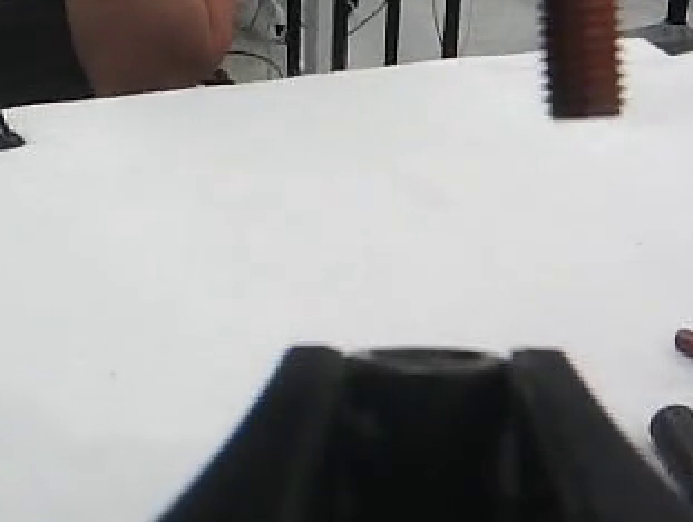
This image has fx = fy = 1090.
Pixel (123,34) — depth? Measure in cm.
Roughly 72 centimeters
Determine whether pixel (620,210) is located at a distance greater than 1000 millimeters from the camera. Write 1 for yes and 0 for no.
0
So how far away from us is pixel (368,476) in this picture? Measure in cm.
Roughly 11 centimeters
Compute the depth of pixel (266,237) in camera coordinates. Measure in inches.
Roughly 21 inches
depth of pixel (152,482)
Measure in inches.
Roughly 15 inches
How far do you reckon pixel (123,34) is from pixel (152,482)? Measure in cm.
Roughly 41 centimeters
